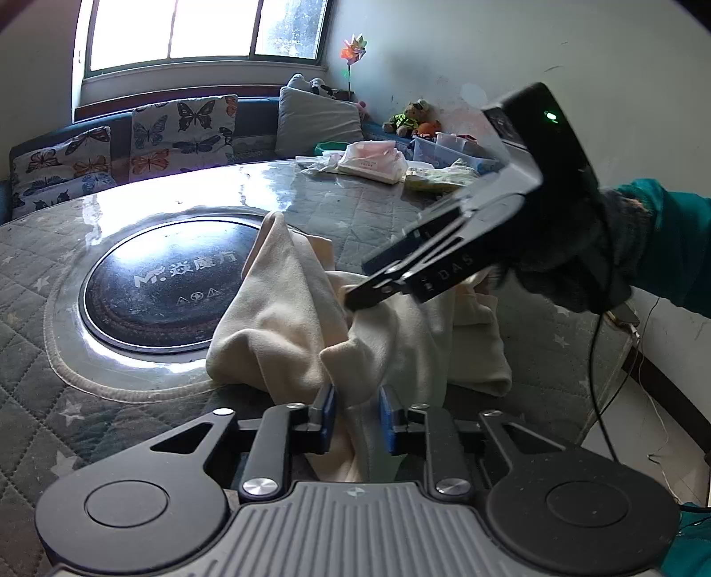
Out of the surface at (496, 385) and the surface at (283, 152), which is closer in?
(1) the surface at (496, 385)
(2) the surface at (283, 152)
-> 1
Out of the surface at (112, 302) and the surface at (597, 107), which is closer in?
(1) the surface at (597, 107)
(2) the surface at (112, 302)
-> 2
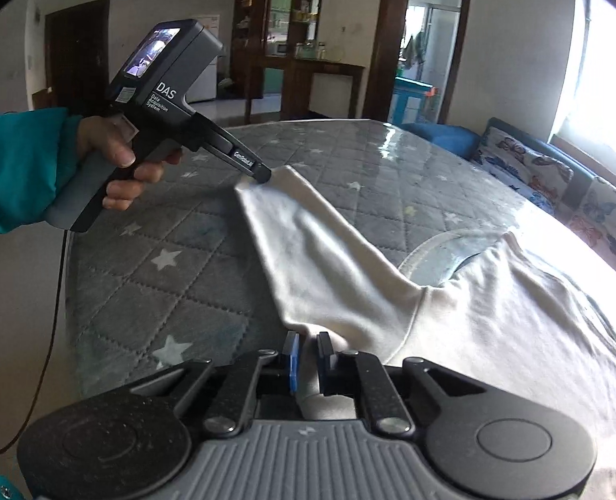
Out of the surface at (481, 120) and the surface at (289, 263), which is closer in?
(1) the surface at (289, 263)
(2) the surface at (481, 120)
-> 1
Out of the surface at (447, 230) and the surface at (59, 196), which is closer in?
(1) the surface at (59, 196)
(2) the surface at (447, 230)
-> 1
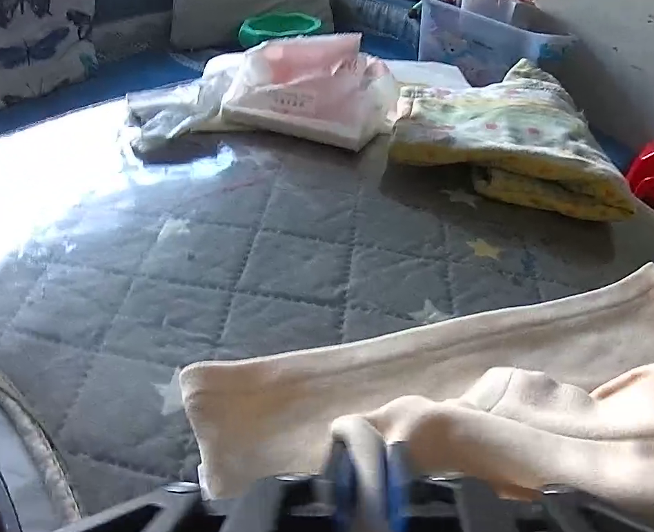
Out of the surface at (479, 76) and the surface at (412, 480), which is closer in?
(1) the surface at (412, 480)
(2) the surface at (479, 76)
-> 1
Out of the surface at (635, 527) and the surface at (312, 424), which is closer in?
(1) the surface at (635, 527)
(2) the surface at (312, 424)
-> 1
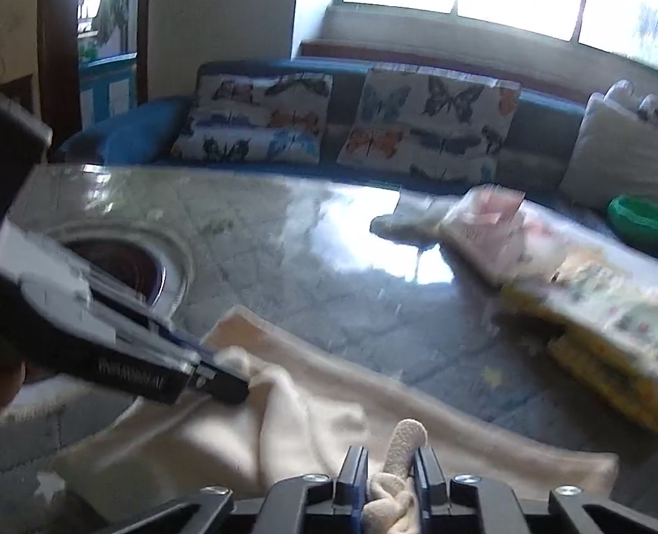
Out of the surface at (75, 120) and the surface at (579, 64), which is closer in?
(1) the surface at (75, 120)
(2) the surface at (579, 64)
-> 2
Out of the surface at (268, 395) and the surface at (294, 182), which is closer in?
(1) the surface at (294, 182)
(2) the surface at (268, 395)
-> 2
